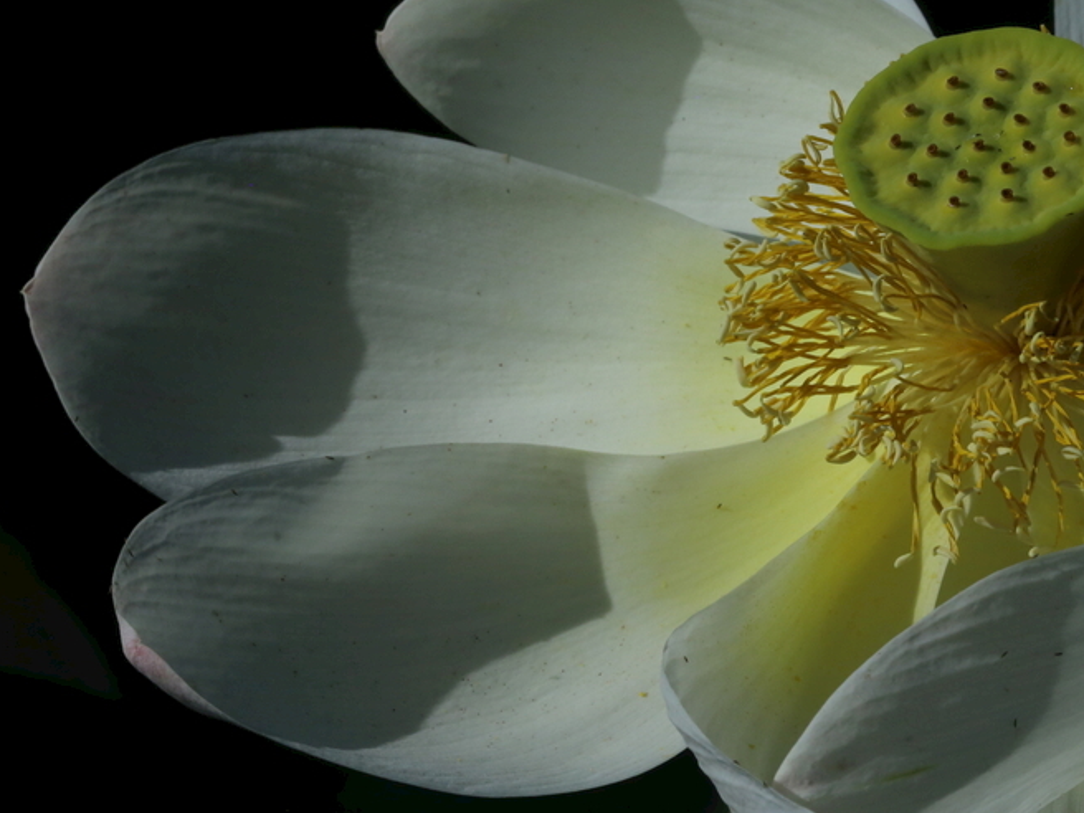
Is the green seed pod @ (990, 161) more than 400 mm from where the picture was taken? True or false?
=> false
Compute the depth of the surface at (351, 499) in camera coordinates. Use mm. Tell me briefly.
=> About 229 mm.
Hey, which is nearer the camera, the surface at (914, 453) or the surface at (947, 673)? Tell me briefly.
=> The surface at (947, 673).
